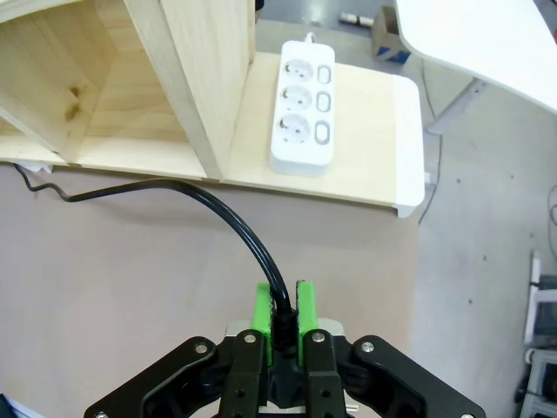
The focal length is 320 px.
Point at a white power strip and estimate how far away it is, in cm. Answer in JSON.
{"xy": [302, 138], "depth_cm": 33.9}
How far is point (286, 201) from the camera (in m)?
0.415
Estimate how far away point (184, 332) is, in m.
0.374
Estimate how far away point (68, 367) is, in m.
0.349
